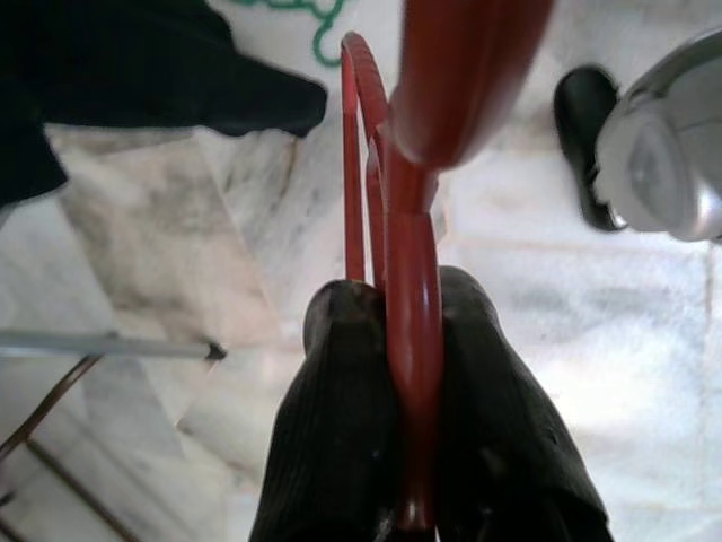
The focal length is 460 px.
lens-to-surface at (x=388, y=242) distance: 6.5 cm
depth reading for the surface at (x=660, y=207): 25.4 cm
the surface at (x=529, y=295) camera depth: 62.8 cm
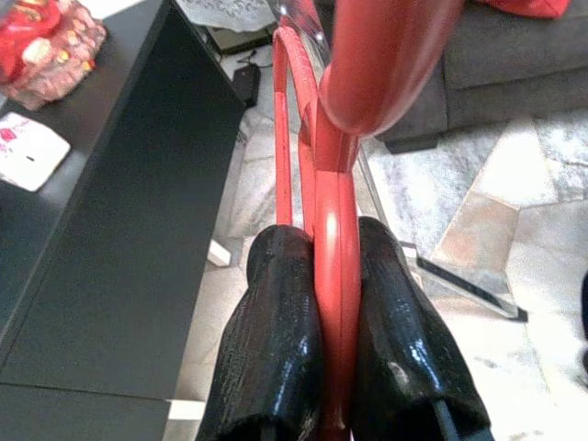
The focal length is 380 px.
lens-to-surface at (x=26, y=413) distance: 47.1 cm
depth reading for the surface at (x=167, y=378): 68.8 cm
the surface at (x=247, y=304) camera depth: 6.6 cm
